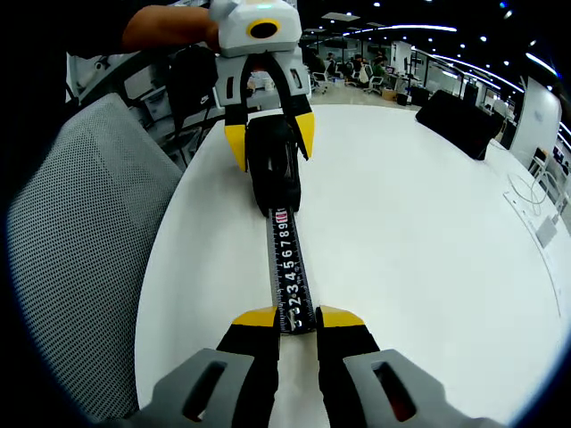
Operator: Give your best guess for how wide the tape measure at pixel column 290, row 280 is. Report lengths in centimetres. Format: JSON
Robot: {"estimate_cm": 2.3}
Operator: What is the depth value of the tape measure at pixel column 290, row 280? Report lengths in centimetres. Format: JSON
Robot: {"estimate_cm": 12.8}
